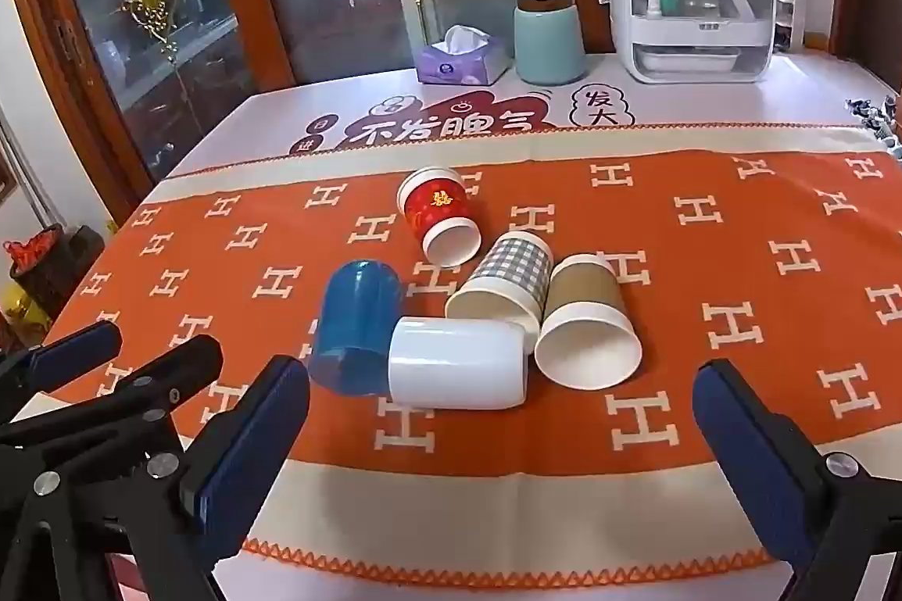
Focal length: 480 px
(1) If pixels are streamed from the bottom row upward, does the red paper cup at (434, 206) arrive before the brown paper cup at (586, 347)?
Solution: no
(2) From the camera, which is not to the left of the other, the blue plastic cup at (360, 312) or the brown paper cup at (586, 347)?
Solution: the brown paper cup
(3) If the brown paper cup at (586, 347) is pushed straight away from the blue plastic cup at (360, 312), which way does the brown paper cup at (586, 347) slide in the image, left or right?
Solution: right
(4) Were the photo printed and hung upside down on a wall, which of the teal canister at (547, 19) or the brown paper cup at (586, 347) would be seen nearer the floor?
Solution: the teal canister
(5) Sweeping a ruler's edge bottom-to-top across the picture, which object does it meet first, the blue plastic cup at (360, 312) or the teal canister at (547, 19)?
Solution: the blue plastic cup
